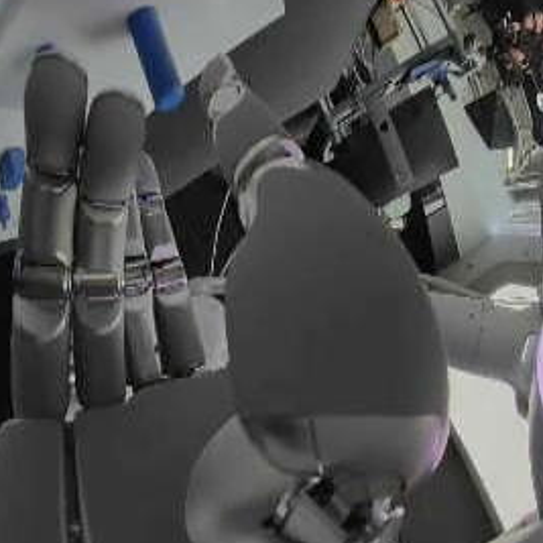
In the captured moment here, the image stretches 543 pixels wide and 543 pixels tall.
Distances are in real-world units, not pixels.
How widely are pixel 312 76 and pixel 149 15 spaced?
35.7 cm

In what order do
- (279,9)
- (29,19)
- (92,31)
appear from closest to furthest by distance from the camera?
(29,19), (92,31), (279,9)

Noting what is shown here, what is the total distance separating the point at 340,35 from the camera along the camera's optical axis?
290 mm

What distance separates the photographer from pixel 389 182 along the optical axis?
3.810 feet

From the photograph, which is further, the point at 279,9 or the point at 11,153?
the point at 279,9

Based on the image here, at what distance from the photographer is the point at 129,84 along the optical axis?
149mm

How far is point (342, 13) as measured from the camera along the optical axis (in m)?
0.24

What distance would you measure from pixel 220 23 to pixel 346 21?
191 millimetres

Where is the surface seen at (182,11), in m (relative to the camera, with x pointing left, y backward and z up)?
(0.045, -0.117, 0.116)

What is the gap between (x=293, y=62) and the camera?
0.30 m

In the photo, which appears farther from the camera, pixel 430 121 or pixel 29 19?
pixel 430 121

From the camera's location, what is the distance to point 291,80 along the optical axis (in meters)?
0.36

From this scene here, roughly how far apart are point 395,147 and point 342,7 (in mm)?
978

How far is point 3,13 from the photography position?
0.158 feet

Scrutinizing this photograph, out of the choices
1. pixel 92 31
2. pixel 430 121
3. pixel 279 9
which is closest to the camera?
pixel 92 31

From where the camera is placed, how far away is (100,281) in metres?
0.07

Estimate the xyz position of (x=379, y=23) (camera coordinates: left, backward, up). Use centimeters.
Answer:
(-50.7, -94.1, 80.6)

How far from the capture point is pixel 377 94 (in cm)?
102.8

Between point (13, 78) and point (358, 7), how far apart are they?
1.045 ft

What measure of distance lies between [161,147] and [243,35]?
0.19 m

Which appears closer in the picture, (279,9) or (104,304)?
(104,304)

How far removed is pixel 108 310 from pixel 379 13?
4.350ft

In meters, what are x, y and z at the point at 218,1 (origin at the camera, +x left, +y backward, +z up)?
(0.026, -0.128, 0.129)
